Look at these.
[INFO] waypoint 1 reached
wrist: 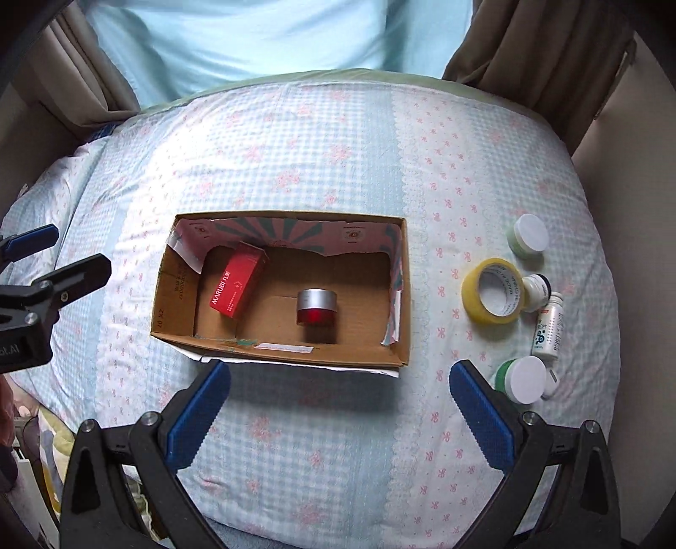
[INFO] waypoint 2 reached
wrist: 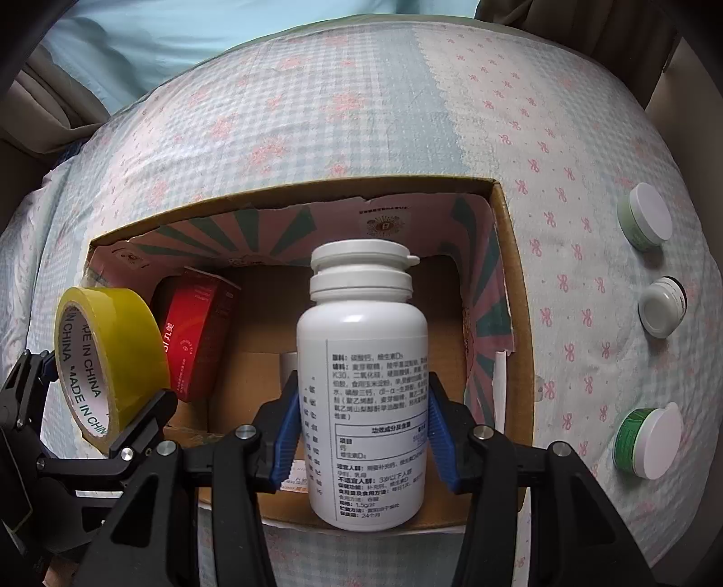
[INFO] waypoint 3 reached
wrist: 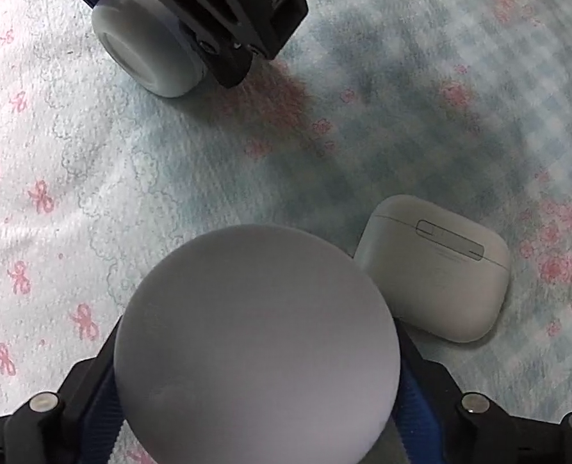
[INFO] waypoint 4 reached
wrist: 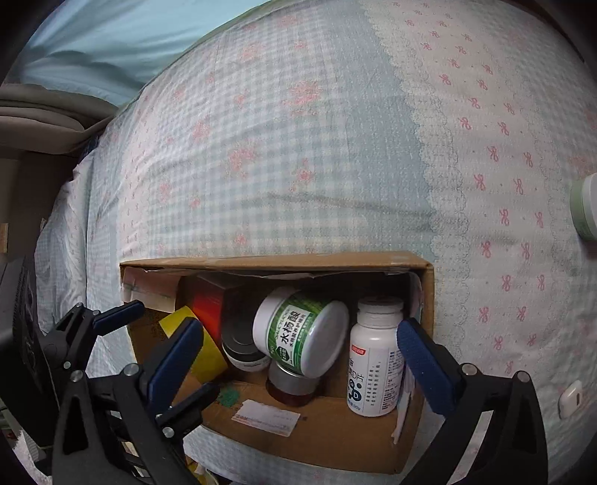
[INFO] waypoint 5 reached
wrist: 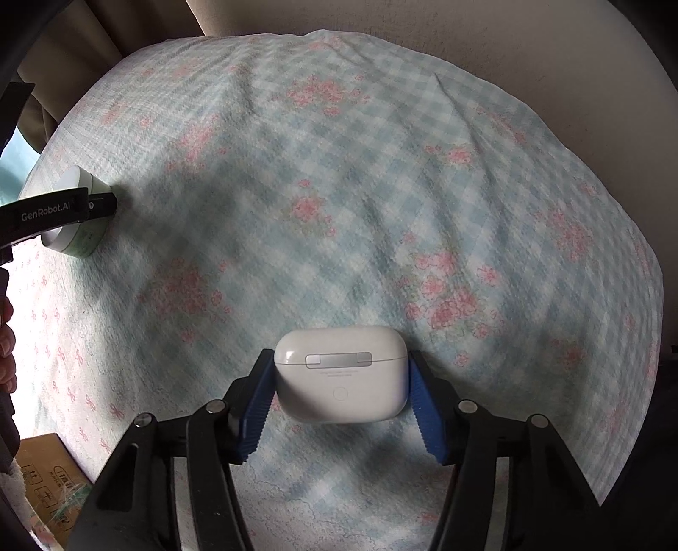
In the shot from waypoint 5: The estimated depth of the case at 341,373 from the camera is 99 millimetres.
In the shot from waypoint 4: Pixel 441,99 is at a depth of 158 millimetres.
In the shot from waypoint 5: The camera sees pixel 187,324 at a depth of 128 millimetres.
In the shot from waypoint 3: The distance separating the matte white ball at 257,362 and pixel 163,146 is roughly 109 millimetres.
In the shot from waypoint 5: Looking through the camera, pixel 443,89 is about 145 millimetres away.
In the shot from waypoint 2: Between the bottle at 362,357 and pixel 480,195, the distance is 103 millimetres.
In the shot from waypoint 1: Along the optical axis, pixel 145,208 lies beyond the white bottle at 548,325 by 137 millimetres.
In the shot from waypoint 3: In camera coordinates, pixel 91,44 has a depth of 171 millimetres.
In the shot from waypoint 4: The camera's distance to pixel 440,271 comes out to 176 millimetres.
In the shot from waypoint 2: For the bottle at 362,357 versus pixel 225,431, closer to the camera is the bottle at 362,357.
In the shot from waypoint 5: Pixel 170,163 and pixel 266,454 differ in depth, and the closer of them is pixel 266,454.
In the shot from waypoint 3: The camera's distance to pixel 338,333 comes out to 84 millimetres.
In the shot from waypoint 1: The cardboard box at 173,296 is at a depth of 311 millimetres.
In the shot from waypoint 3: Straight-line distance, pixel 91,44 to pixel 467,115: 190 millimetres.
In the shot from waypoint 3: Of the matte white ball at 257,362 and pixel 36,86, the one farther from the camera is pixel 36,86.
